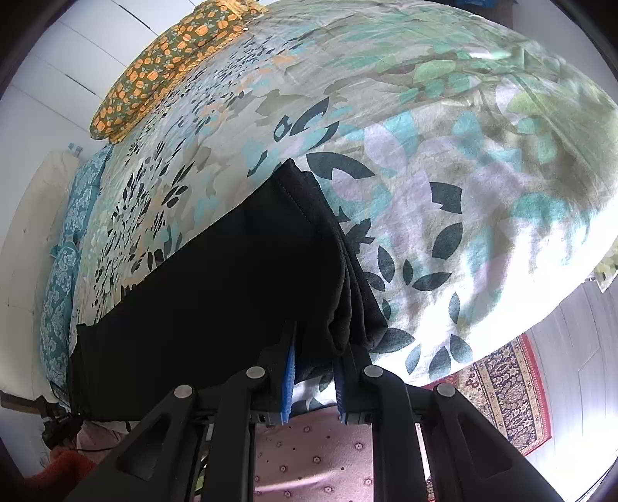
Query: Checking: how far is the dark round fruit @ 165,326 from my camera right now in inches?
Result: dark round fruit not found
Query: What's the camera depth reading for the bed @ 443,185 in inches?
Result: 5.0
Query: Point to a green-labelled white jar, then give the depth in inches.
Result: not in frame
